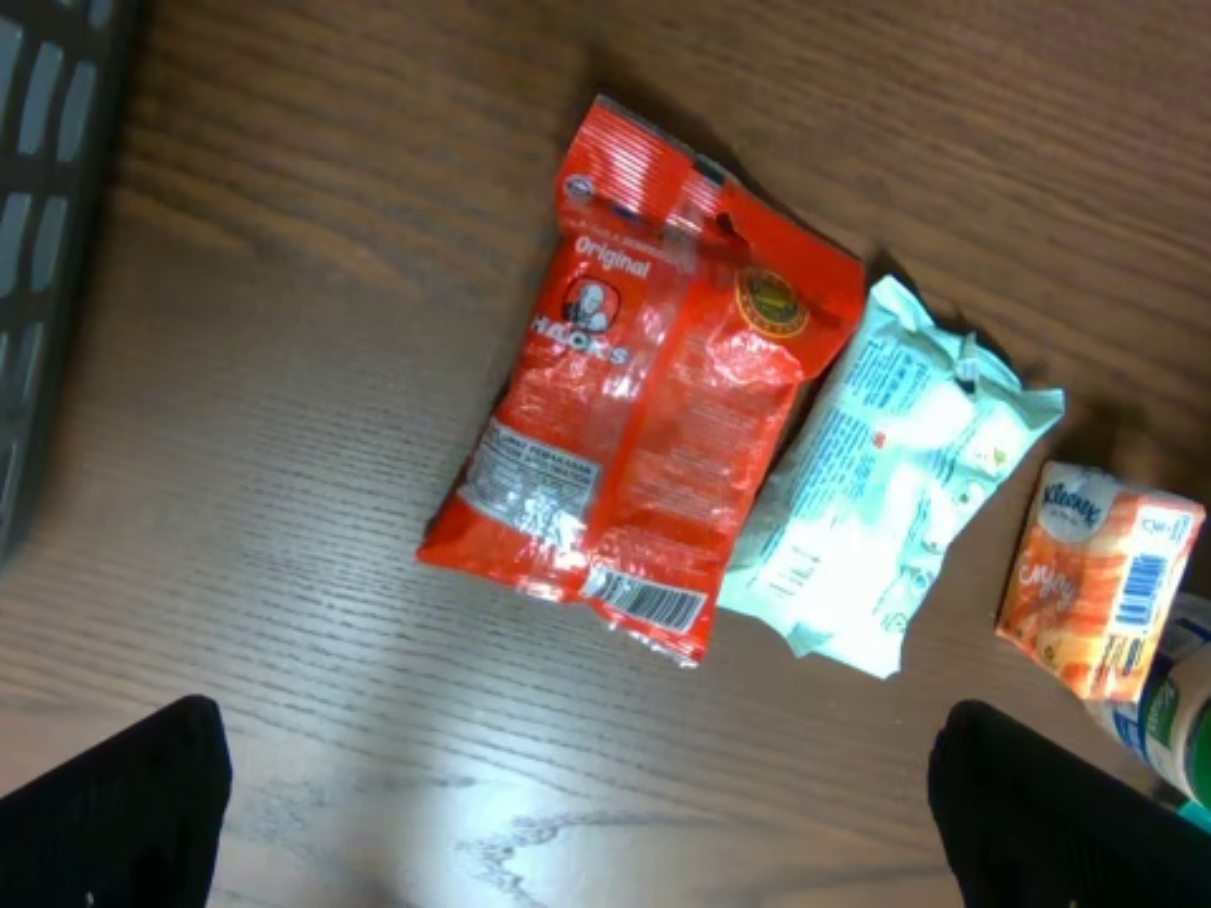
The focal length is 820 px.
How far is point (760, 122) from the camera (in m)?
0.281
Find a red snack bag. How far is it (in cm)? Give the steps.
Position in the image: (700, 303)
Opposite edges: (571, 599), (735, 179)
Size in the image = sqrt((735 - 571)^2 + (599 - 179)^2) = 451 px
True size ≈ 15.1 cm
Depth = focal length * true size / size in the image = 820 * 15.1 / 451 = 27.5 cm
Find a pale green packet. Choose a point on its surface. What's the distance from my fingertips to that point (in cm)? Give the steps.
Where the fingertips would meet: pixel (564, 744), depth ≈ 9.5 cm
Pale green packet: pixel (924, 427), depth ≈ 28.3 cm
Ahead = object depth - fingertip depth = 28.3 - 9.5 = 18.8 cm
Right of the fingertips ≈ 12.3 cm
Down from the fingertips ≈ -4.3 cm
Total distance = sqrt(ahead^2 + right^2 + down^2) = sqrt(18.8^2 + 12.3^2 + (-4.3)^2) = 22.9 cm
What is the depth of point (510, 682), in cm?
32.2
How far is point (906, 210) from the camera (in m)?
0.292
